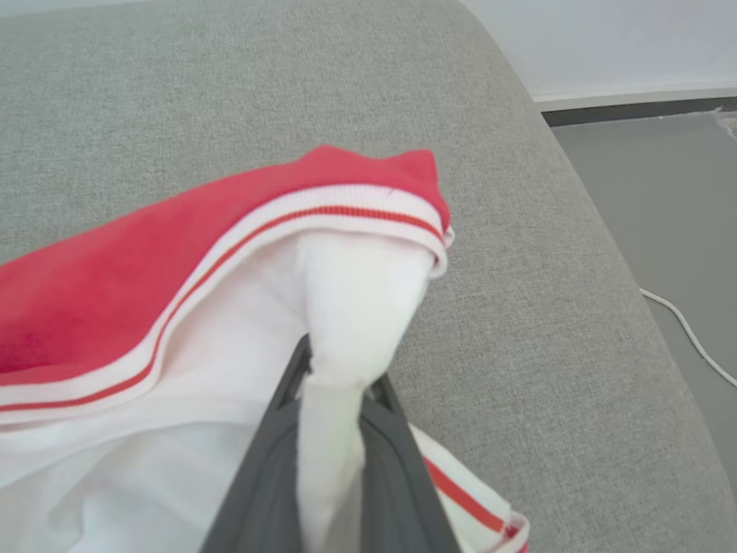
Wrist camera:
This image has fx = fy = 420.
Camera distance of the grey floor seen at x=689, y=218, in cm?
71.7 cm, roughly.
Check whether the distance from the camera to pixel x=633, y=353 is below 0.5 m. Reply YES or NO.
YES
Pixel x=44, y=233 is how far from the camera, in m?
It's about 0.211 m away.
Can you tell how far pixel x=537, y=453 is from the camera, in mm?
Depth: 189 mm.
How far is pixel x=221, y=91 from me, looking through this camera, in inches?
About 11.3 in from the camera.
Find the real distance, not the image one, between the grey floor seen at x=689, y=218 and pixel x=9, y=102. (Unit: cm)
~89.3 cm
